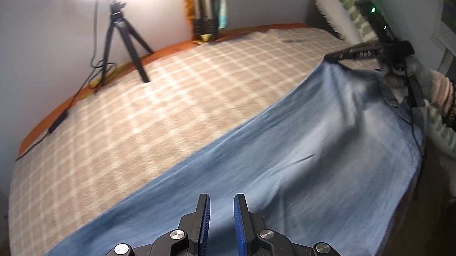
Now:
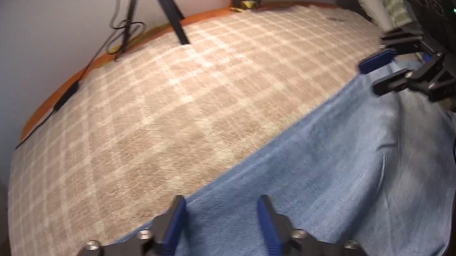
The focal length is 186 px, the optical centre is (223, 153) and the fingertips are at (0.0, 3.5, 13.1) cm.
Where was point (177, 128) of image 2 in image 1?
[128, 152]
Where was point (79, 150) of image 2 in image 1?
[67, 165]
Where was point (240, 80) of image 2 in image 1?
[175, 114]
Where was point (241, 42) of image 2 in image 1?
[188, 78]
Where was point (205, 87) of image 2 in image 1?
[150, 121]
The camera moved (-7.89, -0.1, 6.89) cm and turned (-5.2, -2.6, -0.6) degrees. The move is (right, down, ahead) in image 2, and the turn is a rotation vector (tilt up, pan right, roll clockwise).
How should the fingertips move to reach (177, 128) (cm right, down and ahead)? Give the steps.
Same point in image 1: (128, 152)
Lens distortion: too large to triangulate
Depth by eye ≈ 17.4 cm
Right of the camera = (x - centre x) × depth / focal length = (177 - 223) × 17.4 / 186 = -4.3 cm
Down from the camera = (y - centre y) × depth / focal length = (128 - 153) × 17.4 / 186 = -2.3 cm
Offset = (right, down, depth) - fingertips = (-4.3, -2.3, 17.4) - (0.0, 3.5, 13.1) = (-4.3, -5.8, 4.3) cm
Would closing now pinch that exact spot? no
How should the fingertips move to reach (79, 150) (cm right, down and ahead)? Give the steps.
Same point in image 1: (67, 165)
Lens distortion: too large to triangulate
Depth by eye ≈ 17.0 cm
Right of the camera ≈ -16.9 cm
Down from the camera ≈ -0.4 cm
Offset = (right, down, depth) - fingertips = (-16.9, -0.4, 17.0) - (0.0, 3.5, 13.1) = (-16.9, -3.9, 3.9) cm
Would closing now pinch that exact spot? no
